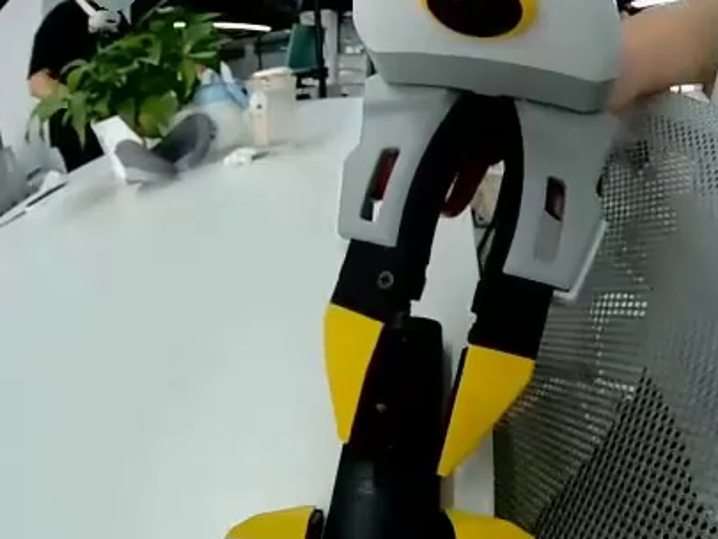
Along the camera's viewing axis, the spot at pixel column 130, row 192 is 20 inches out.
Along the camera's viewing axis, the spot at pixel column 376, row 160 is 5 inches out.
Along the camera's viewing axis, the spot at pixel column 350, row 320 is 4 inches out.
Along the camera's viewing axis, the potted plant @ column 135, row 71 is 18 inches out.
